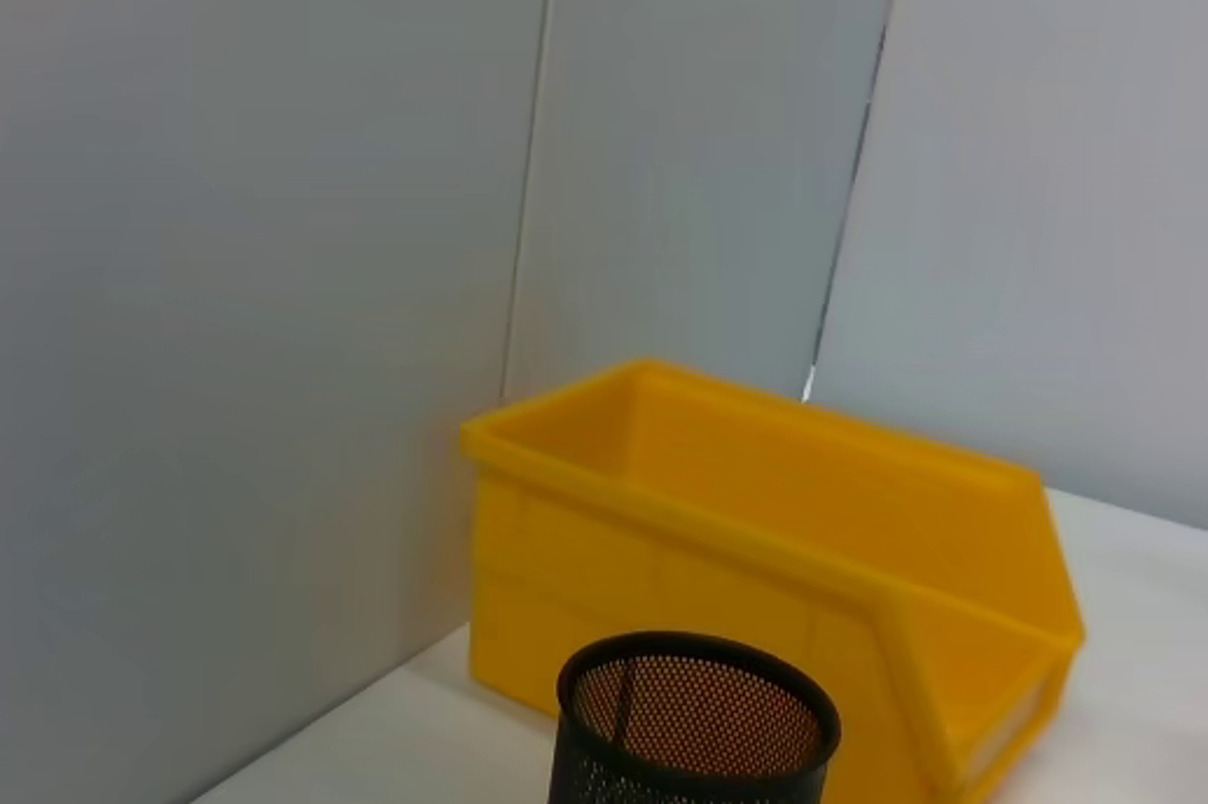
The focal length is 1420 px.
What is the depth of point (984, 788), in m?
0.525
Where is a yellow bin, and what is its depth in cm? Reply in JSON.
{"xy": [643, 541], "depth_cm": 52.8}
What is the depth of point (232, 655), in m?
0.525
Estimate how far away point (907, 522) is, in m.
0.593
